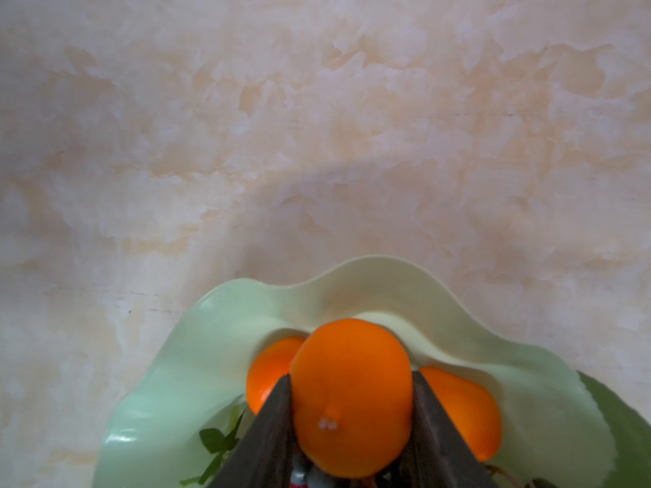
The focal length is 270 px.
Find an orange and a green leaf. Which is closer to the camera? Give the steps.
Orange: at (352, 380), depth ≈ 8.2 cm
Green leaf: at (211, 436), depth ≈ 14.5 cm
Depths: 8.2 < 14.5
Closer to the camera: orange
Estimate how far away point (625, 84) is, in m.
0.16
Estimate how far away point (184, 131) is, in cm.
18.8
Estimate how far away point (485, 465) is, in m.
0.12
